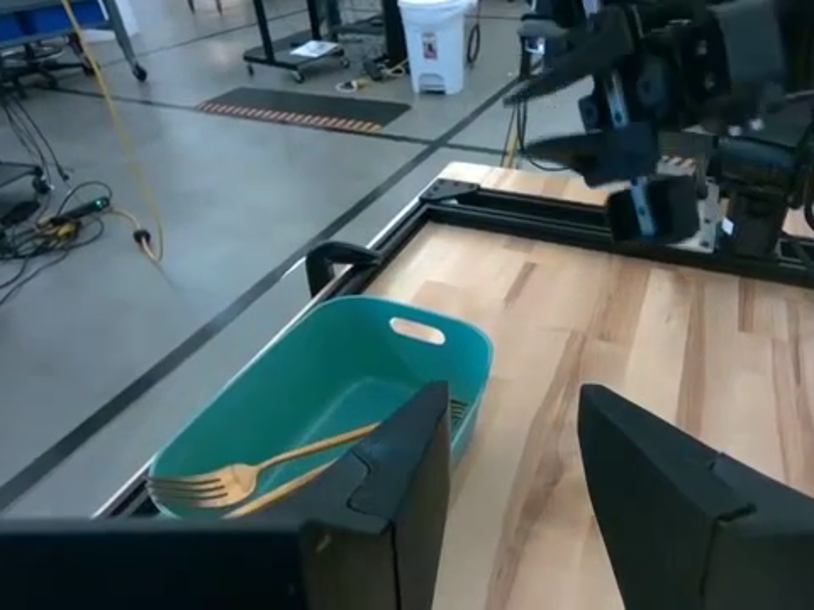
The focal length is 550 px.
Question: Which of left or right would make the claim 'the gold utensil handle at <328, 443> isn't on the gripper's ___' the truth, judging by the camera view?
Answer: Right.

Question: If one sentence says the fork at <214, 490> is not left of centre and another says the fork at <214, 490> is not right of centre, which sentence is correct, the second or the first?
Answer: The second.

Question: If the camera had to dodge the fork at <214, 490>, which way should it dodge, left or right?
Answer: Right.

Question: If the gripper slid straight sideways into the gold utensil handle at <328, 443>, which side of the gold utensil handle at <328, 443>, as the camera sees it, would take the hit, right or left?
Answer: Right.

